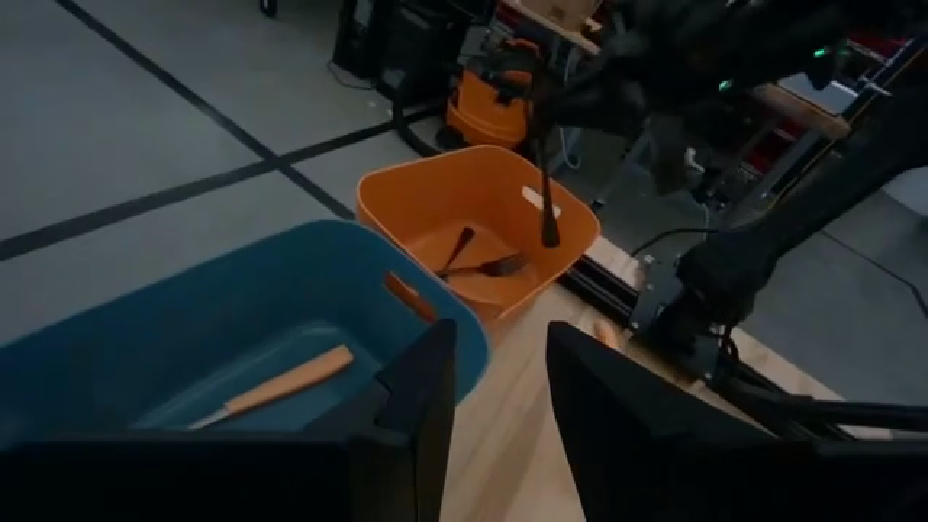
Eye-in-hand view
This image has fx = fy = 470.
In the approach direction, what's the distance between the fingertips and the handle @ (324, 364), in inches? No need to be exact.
Still 10 in.
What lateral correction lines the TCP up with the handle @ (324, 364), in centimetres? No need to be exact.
From here, 14 cm left.
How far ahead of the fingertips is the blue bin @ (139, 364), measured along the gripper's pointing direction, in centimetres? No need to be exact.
17 cm more.
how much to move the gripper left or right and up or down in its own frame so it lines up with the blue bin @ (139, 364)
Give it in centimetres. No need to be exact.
It's 23 cm left and 11 cm down in the gripper's frame.
